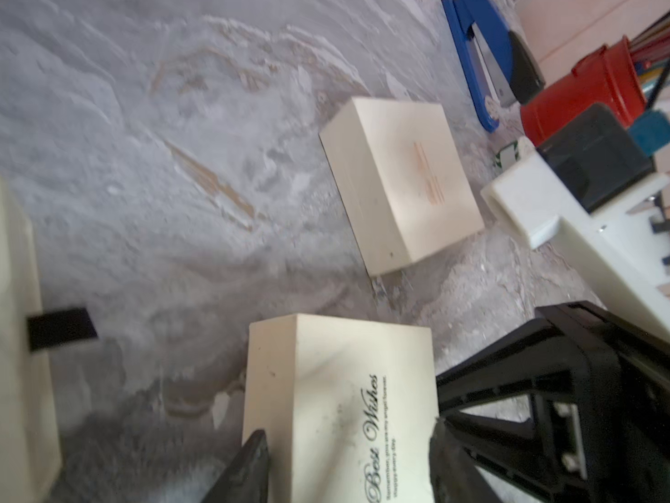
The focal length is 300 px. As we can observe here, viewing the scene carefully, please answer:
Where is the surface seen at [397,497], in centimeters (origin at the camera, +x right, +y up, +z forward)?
(2.2, -8.2, 10.4)

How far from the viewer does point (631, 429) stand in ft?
0.326

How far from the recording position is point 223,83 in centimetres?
16.7

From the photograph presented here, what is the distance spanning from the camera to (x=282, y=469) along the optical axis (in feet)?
0.294

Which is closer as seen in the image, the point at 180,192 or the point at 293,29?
the point at 180,192

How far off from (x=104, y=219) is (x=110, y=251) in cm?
1.2

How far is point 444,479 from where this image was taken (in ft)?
0.251

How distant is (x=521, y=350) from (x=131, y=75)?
21.2 cm

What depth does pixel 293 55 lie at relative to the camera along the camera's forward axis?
7.91 inches

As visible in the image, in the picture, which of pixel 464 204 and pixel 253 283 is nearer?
pixel 253 283

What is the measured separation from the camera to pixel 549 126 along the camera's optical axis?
0.385m

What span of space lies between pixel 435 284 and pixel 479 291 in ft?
0.196

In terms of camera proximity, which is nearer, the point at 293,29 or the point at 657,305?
the point at 657,305

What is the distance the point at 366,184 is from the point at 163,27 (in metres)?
0.122

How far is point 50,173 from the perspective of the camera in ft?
0.387

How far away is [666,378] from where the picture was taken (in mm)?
96

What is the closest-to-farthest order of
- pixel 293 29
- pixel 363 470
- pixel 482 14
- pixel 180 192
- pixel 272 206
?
pixel 363 470 < pixel 180 192 < pixel 272 206 < pixel 293 29 < pixel 482 14

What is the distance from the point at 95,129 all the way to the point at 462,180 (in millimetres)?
206

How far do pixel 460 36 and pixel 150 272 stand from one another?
375 mm

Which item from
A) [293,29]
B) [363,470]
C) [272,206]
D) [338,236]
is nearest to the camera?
[363,470]

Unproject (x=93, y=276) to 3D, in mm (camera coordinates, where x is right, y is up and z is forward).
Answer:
(-89, -9, 116)

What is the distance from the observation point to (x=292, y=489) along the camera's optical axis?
0.277ft

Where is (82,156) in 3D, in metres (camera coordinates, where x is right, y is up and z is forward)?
(-0.097, 0.034, 0.125)
